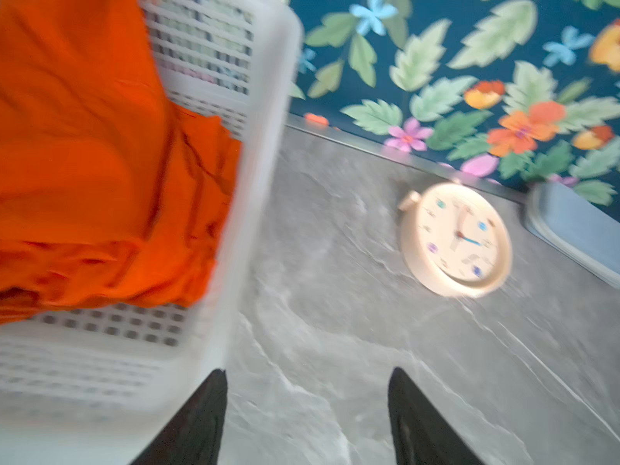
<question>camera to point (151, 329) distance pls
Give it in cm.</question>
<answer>23 cm.</answer>
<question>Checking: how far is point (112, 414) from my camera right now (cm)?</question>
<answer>21 cm.</answer>
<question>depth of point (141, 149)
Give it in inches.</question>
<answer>9 in.</answer>
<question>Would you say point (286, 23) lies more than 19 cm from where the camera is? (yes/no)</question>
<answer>Yes.</answer>
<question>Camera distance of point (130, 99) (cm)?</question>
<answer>23 cm.</answer>
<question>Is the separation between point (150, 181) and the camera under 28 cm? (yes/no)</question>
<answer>Yes.</answer>
